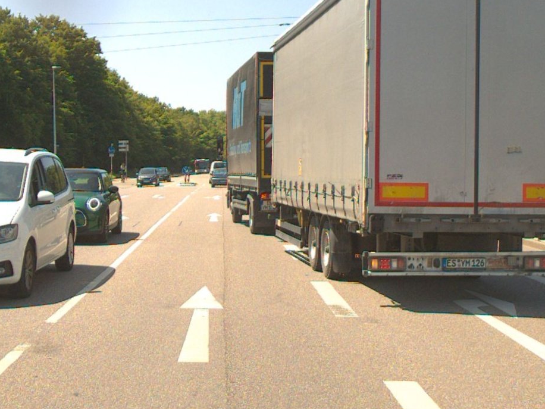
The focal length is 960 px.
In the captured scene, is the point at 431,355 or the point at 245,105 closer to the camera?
the point at 431,355

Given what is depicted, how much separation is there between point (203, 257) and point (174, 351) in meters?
8.12

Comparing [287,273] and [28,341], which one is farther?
[287,273]

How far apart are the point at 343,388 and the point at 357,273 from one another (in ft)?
19.3

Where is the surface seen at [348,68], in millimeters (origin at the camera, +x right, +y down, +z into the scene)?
(915, -1565, 11624)

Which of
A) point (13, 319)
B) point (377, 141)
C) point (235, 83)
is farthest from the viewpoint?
point (235, 83)

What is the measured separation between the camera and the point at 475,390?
6937 millimetres

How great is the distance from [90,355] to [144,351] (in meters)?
0.48

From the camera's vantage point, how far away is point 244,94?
2234cm

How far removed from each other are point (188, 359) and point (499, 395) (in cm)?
245

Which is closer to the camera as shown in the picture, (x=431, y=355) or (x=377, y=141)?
(x=431, y=355)

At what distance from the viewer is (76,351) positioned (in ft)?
26.5

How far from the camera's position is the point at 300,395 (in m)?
6.74

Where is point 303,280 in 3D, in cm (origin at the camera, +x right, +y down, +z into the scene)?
(43, 98, 1328)

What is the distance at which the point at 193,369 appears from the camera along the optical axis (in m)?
7.36

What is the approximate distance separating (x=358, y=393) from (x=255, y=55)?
13.5m

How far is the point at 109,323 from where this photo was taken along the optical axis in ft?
31.1

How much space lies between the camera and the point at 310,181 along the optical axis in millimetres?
14131

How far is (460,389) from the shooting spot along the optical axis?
23.1 ft

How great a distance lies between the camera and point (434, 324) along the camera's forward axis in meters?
9.82

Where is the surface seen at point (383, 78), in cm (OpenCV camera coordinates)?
(118, -128, 1031)

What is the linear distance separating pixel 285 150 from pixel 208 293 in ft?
17.2

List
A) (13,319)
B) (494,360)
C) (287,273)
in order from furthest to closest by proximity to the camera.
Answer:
(287,273)
(13,319)
(494,360)
